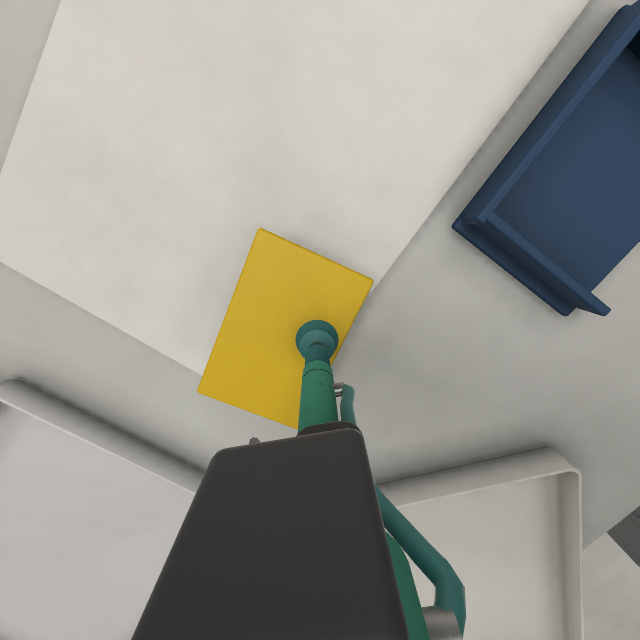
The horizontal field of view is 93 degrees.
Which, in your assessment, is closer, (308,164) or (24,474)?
(308,164)

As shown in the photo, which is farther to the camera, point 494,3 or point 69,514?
point 69,514

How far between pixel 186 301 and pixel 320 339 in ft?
0.442

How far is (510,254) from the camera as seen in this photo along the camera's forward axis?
0.845 ft

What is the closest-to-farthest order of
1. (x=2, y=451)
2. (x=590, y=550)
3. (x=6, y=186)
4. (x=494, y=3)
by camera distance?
(x=494, y=3), (x=6, y=186), (x=2, y=451), (x=590, y=550)

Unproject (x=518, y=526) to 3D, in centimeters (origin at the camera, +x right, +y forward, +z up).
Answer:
(23.2, 35.5, -24.1)

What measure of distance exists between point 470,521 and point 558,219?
0.333 metres

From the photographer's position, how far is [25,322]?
27.8 centimetres

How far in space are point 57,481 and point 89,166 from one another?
32.4 cm

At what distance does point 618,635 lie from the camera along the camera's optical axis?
5.435ft

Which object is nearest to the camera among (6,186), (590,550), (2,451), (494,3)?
(494,3)

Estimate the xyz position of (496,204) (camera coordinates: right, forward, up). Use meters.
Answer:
(0.127, 0.219, 0.083)

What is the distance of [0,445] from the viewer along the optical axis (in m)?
0.312

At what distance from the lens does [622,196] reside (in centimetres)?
24.5

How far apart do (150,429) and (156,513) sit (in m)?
0.109

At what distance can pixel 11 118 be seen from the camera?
0.230 m

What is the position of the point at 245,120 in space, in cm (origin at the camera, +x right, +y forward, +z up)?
(-5.6, 22.9, 15.0)

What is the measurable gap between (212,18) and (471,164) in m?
0.216

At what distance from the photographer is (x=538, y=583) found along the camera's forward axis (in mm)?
384

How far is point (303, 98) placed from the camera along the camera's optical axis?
22.5 cm

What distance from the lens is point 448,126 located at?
9.14 inches

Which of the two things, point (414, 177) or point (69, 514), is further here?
point (69, 514)

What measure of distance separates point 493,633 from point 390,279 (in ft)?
1.684
